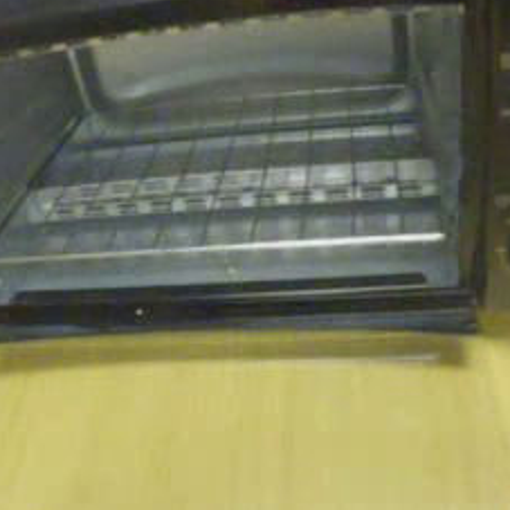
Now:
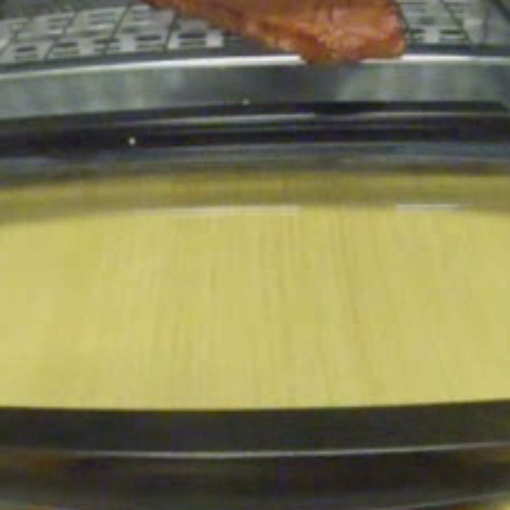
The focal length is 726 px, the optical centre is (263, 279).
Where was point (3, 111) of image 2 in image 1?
[45, 283]
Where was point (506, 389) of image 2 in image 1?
out of view
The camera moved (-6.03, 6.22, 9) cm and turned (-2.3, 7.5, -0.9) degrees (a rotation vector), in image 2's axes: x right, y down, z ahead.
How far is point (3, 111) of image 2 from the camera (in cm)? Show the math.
Match in image 1: (45, 283)
Lens distortion: too large to triangulate
Estimated depth ≈ 27.2 cm
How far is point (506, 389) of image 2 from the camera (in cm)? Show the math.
Match in image 1: out of view, so can't triangulate
Estimated depth ≈ 19.8 cm
